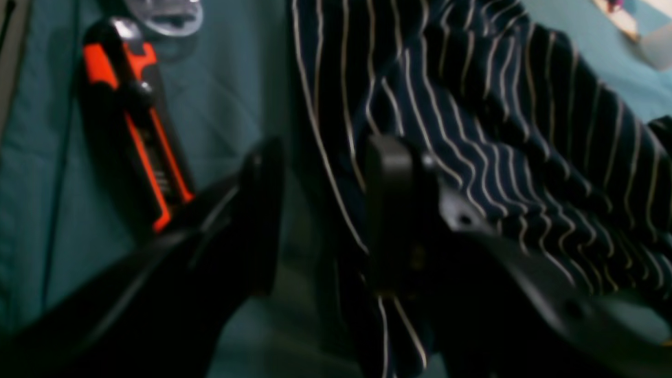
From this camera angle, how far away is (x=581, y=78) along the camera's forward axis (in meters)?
0.434

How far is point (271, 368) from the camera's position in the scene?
224mm

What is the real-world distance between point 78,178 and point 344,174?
0.172 meters

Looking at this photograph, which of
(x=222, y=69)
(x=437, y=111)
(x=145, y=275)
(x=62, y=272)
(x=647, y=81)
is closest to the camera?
(x=145, y=275)

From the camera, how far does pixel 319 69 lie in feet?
1.051

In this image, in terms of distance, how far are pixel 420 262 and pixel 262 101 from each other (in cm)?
22.2

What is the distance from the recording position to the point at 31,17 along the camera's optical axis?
22.7 centimetres

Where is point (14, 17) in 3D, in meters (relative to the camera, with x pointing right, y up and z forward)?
(-0.199, 0.106, 0.228)

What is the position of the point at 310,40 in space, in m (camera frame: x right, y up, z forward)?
(-0.023, 0.131, 0.330)

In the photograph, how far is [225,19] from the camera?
29.9 centimetres

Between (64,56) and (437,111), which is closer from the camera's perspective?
(64,56)

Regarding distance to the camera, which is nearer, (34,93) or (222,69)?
(34,93)

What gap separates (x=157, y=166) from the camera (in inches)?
8.85

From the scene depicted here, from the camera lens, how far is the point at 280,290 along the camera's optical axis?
0.243 m

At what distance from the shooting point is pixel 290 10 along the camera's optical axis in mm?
334

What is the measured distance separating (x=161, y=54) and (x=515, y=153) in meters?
0.345

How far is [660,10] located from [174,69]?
3.458ft

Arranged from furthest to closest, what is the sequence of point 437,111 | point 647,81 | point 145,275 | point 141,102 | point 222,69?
point 647,81
point 437,111
point 222,69
point 141,102
point 145,275

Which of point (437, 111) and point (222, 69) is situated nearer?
point (222, 69)

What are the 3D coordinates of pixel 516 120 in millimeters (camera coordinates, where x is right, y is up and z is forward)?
(190, 72, 395)

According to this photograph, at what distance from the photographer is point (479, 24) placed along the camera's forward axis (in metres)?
0.418

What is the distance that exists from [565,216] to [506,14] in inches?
9.73

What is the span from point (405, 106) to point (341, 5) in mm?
118
